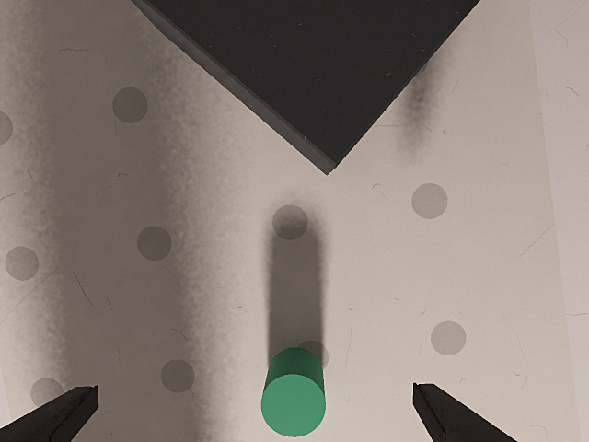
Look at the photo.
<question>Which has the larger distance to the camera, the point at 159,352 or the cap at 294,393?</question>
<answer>the point at 159,352</answer>
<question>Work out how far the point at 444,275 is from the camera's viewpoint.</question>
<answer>17.7 centimeters</answer>
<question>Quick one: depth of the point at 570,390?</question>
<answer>17.9 centimeters</answer>
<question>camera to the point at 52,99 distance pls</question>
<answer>17.8 centimeters</answer>
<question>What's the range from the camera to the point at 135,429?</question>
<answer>18.6 centimeters</answer>
